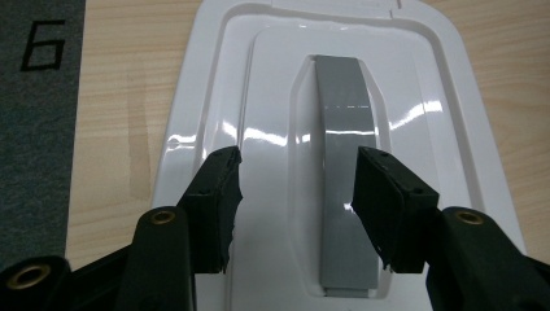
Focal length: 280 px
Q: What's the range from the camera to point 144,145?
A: 146 millimeters.
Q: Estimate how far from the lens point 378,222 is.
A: 82 millimeters.
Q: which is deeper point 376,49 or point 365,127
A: Point 376,49.
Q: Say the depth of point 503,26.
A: 202 millimeters.
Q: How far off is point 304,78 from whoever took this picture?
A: 169 millimeters.
